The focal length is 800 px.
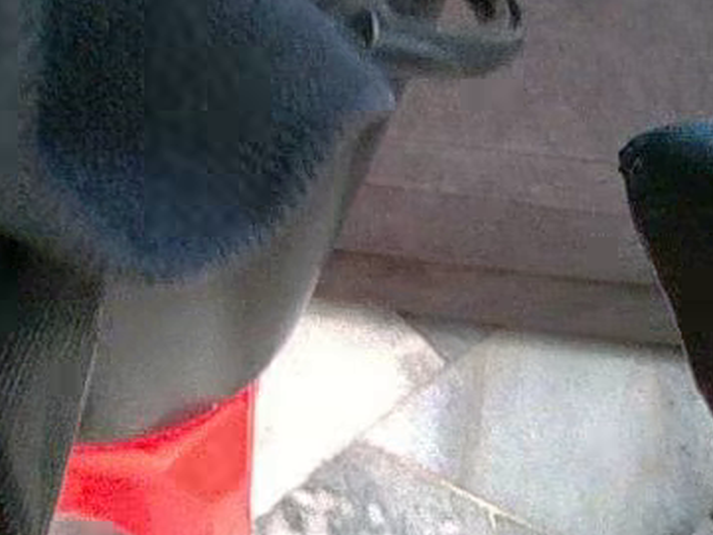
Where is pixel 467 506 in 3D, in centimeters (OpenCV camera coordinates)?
(10.4, 22.9, 80.3)

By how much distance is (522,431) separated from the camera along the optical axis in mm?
854

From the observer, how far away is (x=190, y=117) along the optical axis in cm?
6.4

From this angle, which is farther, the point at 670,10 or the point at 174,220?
the point at 670,10

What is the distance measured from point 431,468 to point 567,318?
20.0cm

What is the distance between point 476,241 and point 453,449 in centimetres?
29.8

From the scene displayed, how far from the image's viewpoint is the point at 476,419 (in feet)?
2.794

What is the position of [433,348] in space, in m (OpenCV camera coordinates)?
(0.081, 0.086, 0.884)

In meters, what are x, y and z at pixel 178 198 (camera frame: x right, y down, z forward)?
(-0.015, -0.006, 0.065)

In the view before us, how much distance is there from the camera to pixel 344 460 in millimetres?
804

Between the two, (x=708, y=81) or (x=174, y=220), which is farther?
(x=708, y=81)

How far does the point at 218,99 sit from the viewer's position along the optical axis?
6.4cm

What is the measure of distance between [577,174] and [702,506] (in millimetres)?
451

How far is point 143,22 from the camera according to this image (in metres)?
0.062

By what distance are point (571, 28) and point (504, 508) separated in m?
0.464

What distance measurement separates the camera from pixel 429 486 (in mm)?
805

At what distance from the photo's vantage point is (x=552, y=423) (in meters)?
0.864

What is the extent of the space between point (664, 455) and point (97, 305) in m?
0.883

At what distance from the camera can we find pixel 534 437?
0.853 meters

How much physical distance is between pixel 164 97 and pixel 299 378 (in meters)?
0.786
